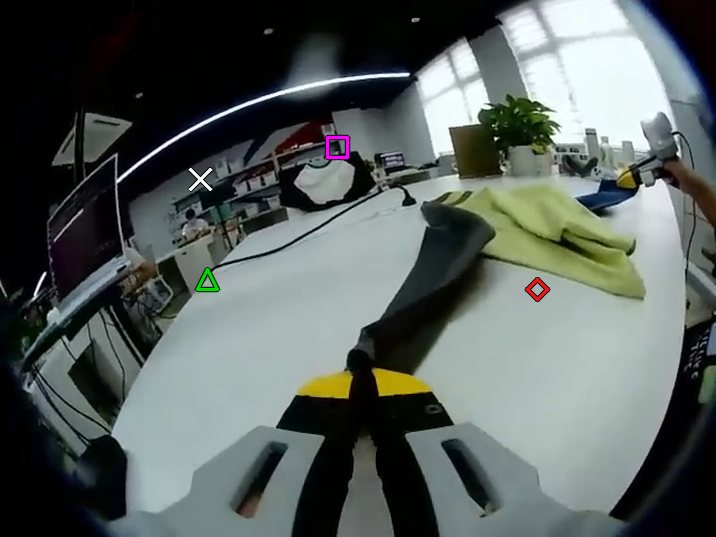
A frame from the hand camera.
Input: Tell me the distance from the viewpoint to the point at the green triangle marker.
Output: 46 cm
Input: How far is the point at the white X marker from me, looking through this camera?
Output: 411 cm
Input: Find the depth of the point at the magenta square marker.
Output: 468 cm
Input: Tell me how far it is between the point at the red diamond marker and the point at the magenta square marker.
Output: 529 cm
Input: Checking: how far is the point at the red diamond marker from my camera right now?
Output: 15 cm
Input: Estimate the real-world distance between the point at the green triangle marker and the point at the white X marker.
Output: 536 cm
